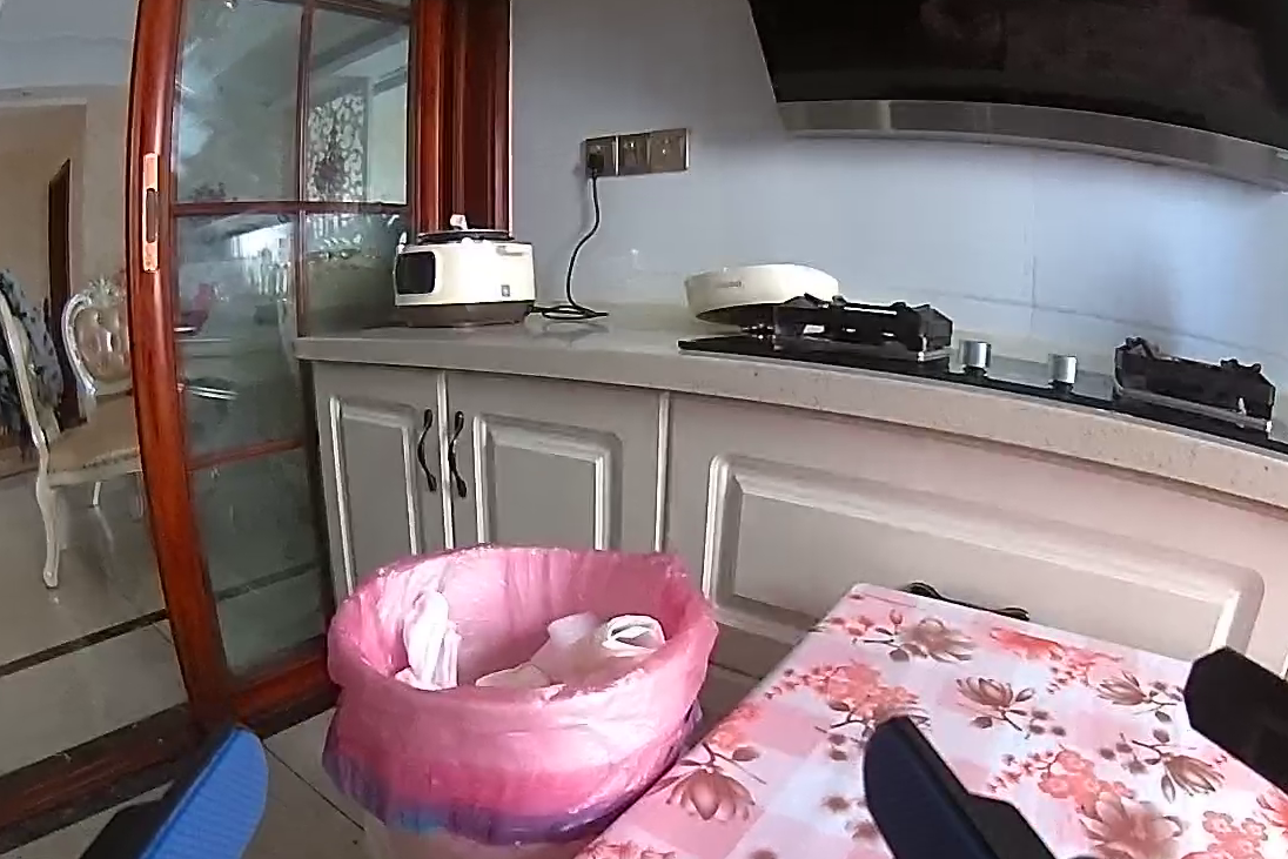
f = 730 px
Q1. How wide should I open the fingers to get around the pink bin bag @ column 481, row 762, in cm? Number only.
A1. 21.1

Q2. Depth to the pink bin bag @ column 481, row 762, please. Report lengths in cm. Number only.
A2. 38.0

